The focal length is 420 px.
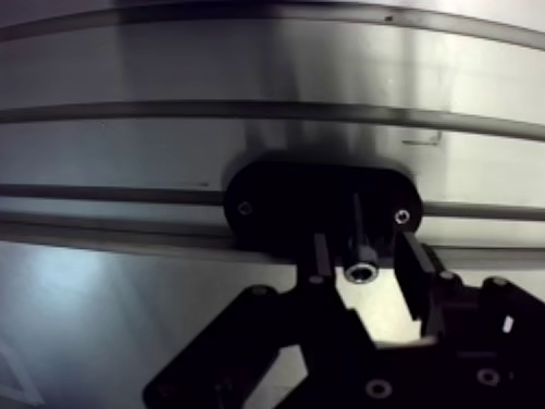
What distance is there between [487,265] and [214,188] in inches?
6.45

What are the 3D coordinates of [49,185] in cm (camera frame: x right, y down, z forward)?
(-13.8, -1.2, 23.3)

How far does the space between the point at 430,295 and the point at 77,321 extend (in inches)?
9.49

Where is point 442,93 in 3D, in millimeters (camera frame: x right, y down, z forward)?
(83, -55, 188)

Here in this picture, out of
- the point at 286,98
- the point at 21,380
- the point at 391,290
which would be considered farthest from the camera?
the point at 21,380

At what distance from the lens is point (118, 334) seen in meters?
0.267

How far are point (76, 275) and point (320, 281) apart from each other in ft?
0.599

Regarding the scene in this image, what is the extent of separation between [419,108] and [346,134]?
0.039 m

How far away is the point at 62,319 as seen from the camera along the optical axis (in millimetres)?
267

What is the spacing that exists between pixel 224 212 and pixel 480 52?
154 millimetres

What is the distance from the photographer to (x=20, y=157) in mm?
224

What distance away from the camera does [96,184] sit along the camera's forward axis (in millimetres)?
228

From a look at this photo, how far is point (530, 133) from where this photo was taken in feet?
0.636

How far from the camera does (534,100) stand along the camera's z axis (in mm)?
183

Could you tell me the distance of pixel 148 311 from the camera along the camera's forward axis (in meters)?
0.254

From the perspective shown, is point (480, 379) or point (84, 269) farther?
point (84, 269)

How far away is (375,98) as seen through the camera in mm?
193

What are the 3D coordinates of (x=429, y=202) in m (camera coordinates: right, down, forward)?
(0.085, -0.001, 0.217)

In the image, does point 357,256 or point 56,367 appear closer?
point 357,256

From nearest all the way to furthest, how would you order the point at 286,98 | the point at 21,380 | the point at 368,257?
the point at 368,257 → the point at 286,98 → the point at 21,380

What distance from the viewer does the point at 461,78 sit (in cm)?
18.4

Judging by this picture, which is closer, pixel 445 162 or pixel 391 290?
pixel 445 162

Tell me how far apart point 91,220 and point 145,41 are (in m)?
0.113
